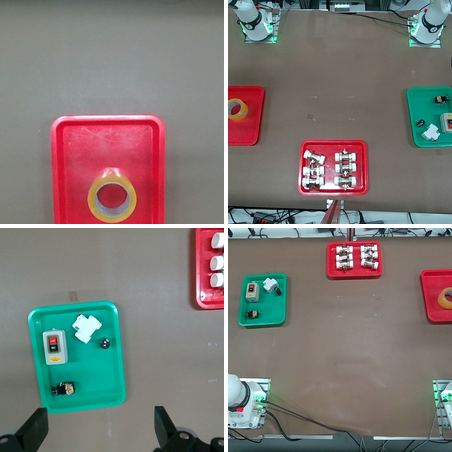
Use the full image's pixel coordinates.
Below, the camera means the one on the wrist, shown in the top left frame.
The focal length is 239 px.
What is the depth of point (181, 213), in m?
0.596
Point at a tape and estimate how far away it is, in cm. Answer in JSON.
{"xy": [112, 198], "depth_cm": 59.1}
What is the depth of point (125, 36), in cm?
55.4
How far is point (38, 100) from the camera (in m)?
0.567
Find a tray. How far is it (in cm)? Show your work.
Position in the image: (99, 142)
Opposite edges: (52, 185), (164, 183)
Size in pixels = √((164 − 52)² + (185 − 183)²) = 112 px
Actual size ≈ 26.4 cm
Depth = focal length × actual size / size in pixels = 239 × 26.4 / 112 = 56.3 cm
